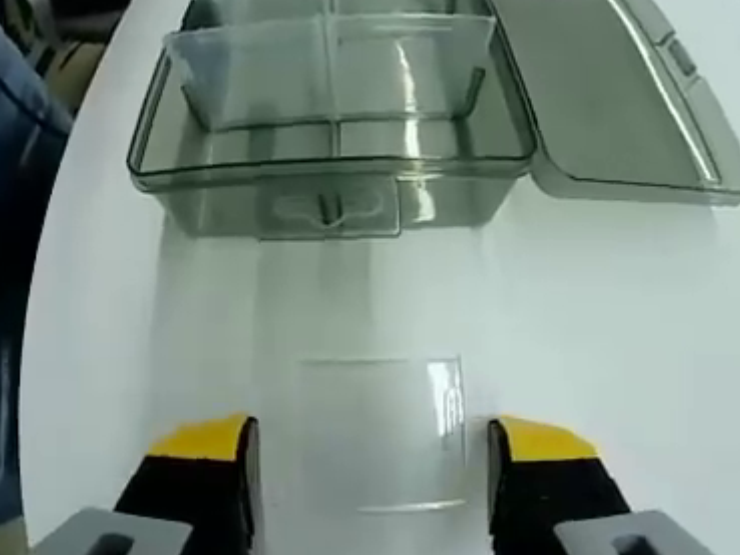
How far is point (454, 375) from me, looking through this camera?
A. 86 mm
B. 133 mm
B.
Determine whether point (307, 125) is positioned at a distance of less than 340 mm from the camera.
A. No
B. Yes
B.
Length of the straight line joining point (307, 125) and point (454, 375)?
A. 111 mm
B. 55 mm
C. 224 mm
A.
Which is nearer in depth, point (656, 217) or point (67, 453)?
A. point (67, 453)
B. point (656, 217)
A.
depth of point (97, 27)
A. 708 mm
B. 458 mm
A.
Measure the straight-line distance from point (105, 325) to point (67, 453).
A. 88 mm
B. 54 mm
B.
